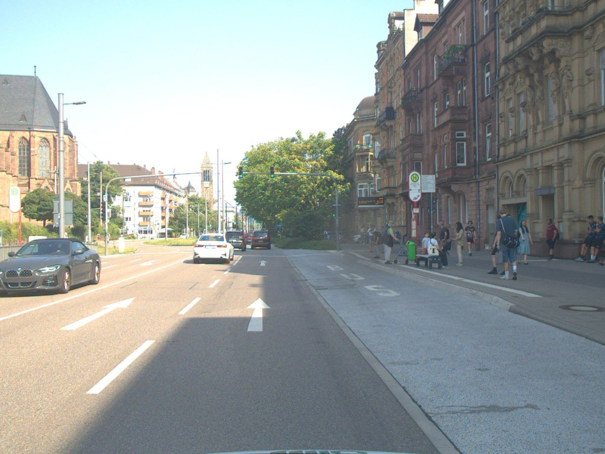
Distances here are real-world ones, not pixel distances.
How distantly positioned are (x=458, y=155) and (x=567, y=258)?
16345mm

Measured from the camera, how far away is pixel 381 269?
23493 mm

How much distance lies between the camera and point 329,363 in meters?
7.22

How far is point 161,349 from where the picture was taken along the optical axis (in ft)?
26.6

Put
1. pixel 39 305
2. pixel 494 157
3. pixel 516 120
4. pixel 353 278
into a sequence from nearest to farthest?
1. pixel 39 305
2. pixel 353 278
3. pixel 516 120
4. pixel 494 157

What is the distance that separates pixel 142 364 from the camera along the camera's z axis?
7.07 m

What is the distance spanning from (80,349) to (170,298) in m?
6.48

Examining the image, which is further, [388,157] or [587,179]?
[388,157]

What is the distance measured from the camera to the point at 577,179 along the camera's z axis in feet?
83.2

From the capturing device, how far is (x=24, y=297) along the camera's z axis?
14993 mm

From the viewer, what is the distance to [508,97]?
33242 mm

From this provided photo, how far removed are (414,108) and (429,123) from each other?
2.01 meters

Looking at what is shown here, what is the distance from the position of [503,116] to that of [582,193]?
948 centimetres

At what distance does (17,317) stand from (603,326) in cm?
968

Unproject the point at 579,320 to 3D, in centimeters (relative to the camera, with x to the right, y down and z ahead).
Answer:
(419, 135, 938)

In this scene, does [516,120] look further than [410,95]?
No

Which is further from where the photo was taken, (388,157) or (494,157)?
(388,157)

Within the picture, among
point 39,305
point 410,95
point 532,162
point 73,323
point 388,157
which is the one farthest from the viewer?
point 388,157

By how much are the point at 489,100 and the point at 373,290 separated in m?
23.6

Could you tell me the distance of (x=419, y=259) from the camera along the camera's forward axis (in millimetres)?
23360

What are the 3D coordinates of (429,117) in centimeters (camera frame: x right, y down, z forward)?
(998, -819, 4817)

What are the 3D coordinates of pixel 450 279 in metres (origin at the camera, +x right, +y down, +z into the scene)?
(3.88, 1.32, 16.12)

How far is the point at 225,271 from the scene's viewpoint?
24.9 metres
